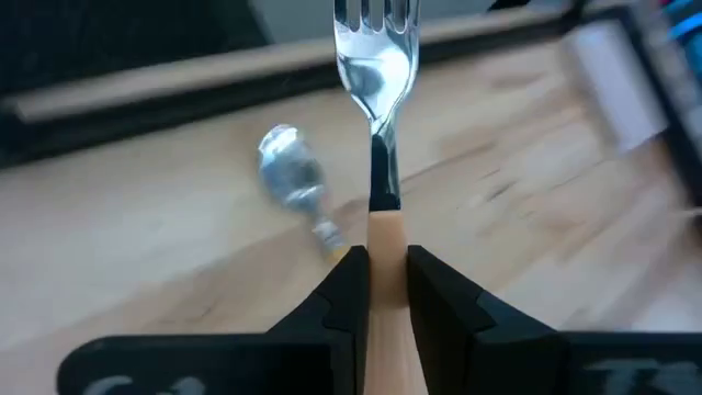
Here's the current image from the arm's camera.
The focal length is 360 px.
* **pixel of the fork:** [375, 66]
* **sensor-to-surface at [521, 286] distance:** 34.9 centimeters.
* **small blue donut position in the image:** Not in this picture.
